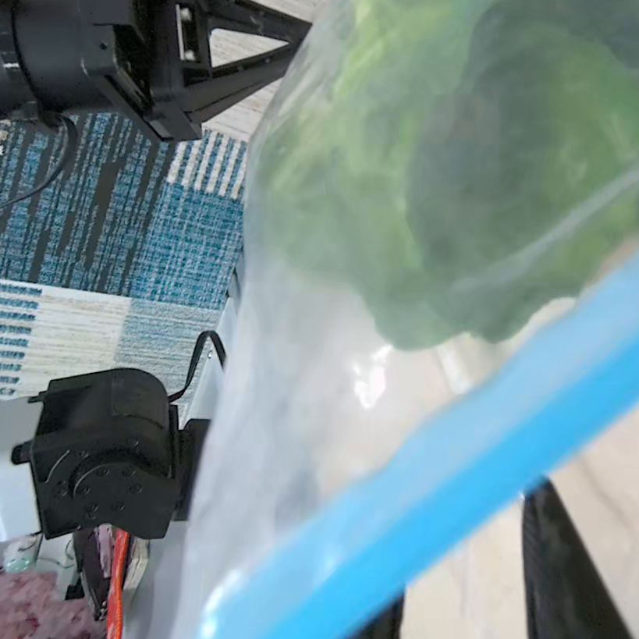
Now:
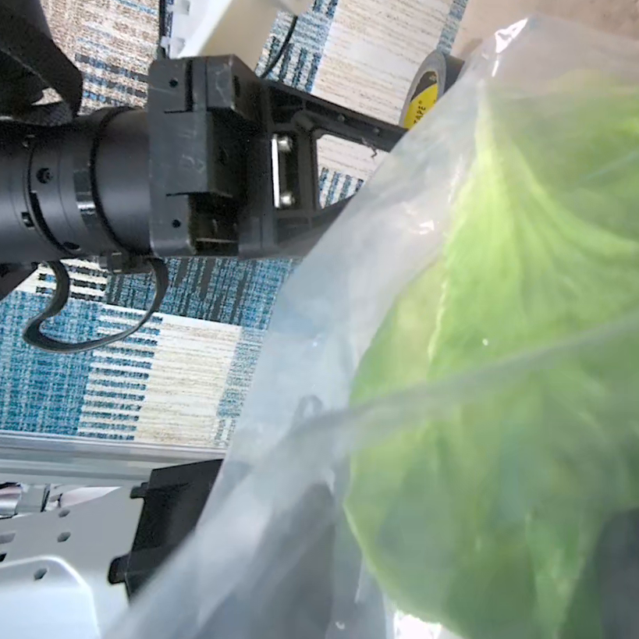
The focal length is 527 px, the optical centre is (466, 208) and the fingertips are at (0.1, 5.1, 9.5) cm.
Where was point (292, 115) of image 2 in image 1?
out of view
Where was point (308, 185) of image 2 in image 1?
[206, 52]
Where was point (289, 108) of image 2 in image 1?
out of view
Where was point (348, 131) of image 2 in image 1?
[237, 13]
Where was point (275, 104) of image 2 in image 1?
out of view
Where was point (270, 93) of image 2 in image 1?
out of view
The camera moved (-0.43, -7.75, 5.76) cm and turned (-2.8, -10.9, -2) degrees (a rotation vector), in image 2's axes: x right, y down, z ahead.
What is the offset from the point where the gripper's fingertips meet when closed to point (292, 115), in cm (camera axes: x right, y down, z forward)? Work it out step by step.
In image 1: out of view, so can't triangulate
Depth by eye ≈ 22.4 cm
Right of the camera ≈ -7.4 cm
Down from the camera ≈ -3.7 cm
From the fingertips = (right, down, depth) − fingertips = (-7.4, -3.7, 22.4) − (0.1, 5.1, 9.5) = (-7.5, -8.8, 12.9) cm
Between the fingers? no
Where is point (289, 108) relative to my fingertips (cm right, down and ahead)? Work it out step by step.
In image 1: out of view, so can't triangulate
Depth by eye ≈ 22.5 cm
Right of the camera ≈ -7.6 cm
Down from the camera ≈ -4.0 cm
From the fingertips = (right, down, depth) − fingertips = (-7.6, -4.0, 22.5) − (0.1, 5.1, 9.5) = (-7.7, -9.1, 13.0) cm
Between the fingers? no
